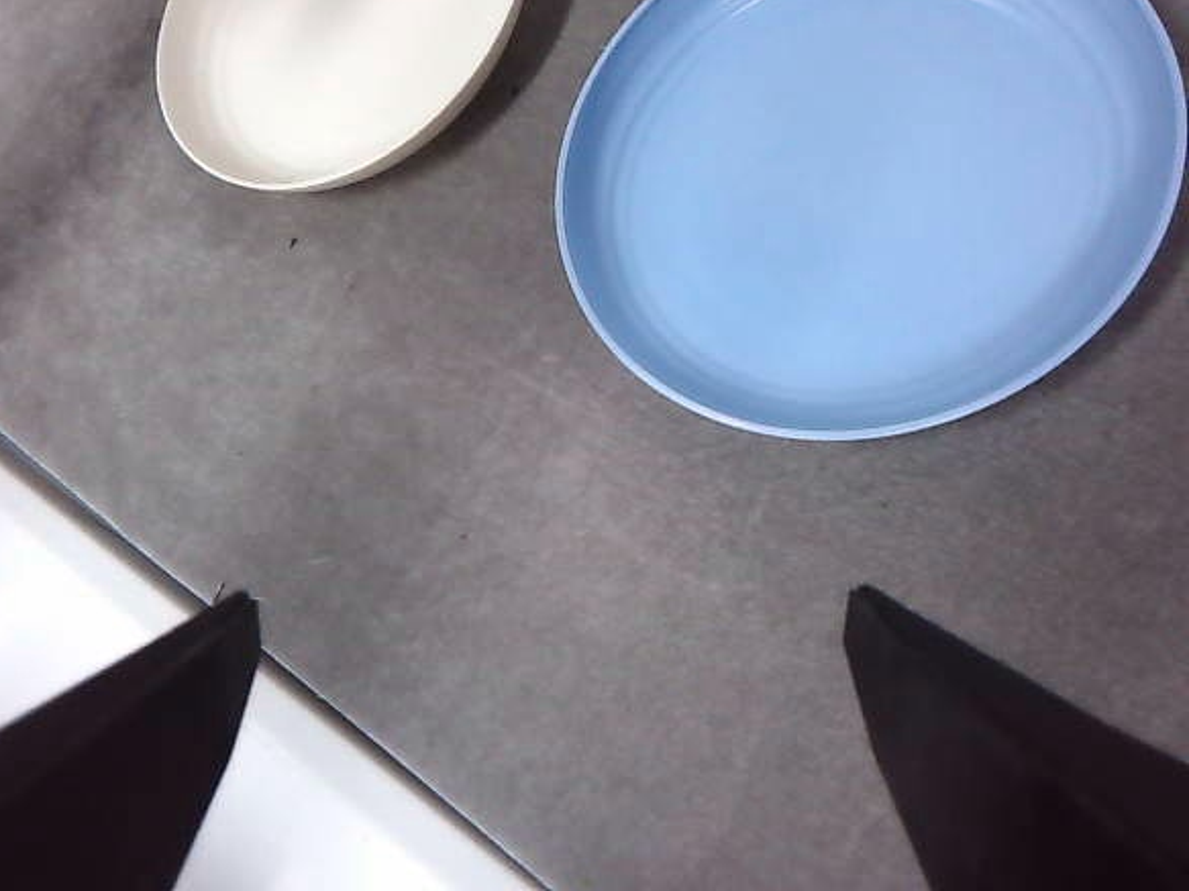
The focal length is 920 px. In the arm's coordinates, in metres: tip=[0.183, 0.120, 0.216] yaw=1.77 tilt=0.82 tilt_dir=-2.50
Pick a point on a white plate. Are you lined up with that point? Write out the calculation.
White plate: at (343, 35)
Where the gripper would land if lowered vertically: (810, 691)
Offset right in the picture ≈ -0.188 m
Offset up in the picture ≈ 0.299 m
Picture right, in the arm's axes = (cos(yaw), sin(yaw)) = (cos(1.77), sin(1.77)) = (-0.198, 0.980)
Picture up, in the arm's axes = (-sin(yaw), cos(yaw)) = (-0.980, -0.198)
Move = offset right × picture right + offset up × picture up = -0.188 × (-0.198, 0.980) + 0.299 × (-0.980, -0.198) = (-0.256, -0.243) m
New position = tip + move = (0.183, 0.120) + (-0.256, -0.243) = (-0.073, -0.123) m
Length of the move = √((-0.256)² + (-0.243)²) = 0.353 m
Lined up (within 0.02 m)? 0.353 ≥ 0.02, so no
